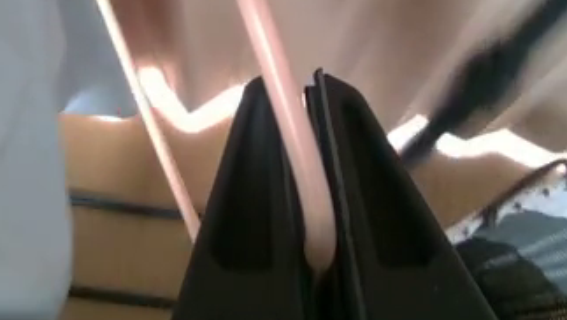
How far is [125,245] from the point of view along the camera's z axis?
100.8 centimetres

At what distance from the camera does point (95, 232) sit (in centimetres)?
100.3

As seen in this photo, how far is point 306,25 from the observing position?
3.285ft

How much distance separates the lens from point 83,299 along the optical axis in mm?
978

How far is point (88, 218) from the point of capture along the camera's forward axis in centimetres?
100.7

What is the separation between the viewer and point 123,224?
1015 mm
